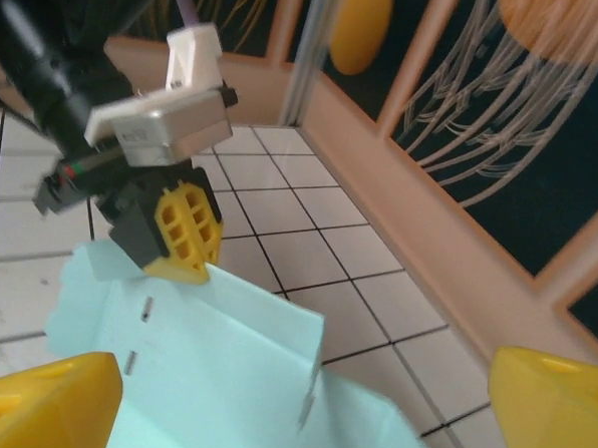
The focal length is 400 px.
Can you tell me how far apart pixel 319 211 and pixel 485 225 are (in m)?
0.239

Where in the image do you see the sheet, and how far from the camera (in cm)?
[205, 371], 26.5 cm

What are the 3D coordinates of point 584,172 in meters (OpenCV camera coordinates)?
(0.291, -0.052, 0.403)

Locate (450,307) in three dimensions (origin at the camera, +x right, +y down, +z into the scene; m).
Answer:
(0.208, 0.114, 0.545)

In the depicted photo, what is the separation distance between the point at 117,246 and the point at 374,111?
51.6 cm

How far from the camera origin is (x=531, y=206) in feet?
1.483

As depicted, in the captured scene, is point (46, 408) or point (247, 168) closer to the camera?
point (46, 408)

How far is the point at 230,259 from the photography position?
49.7 centimetres

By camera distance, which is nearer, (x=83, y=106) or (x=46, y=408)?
(x=46, y=408)

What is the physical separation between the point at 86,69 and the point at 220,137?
103mm

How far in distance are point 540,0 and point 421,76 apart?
0.567 feet

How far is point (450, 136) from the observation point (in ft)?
1.783

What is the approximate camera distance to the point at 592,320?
40.4 centimetres

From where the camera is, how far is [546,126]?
0.432 metres

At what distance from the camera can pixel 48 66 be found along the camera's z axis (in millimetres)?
217

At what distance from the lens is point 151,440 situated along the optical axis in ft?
0.924

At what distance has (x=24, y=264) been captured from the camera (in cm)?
40.6

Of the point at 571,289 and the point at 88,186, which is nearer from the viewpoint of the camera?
the point at 88,186
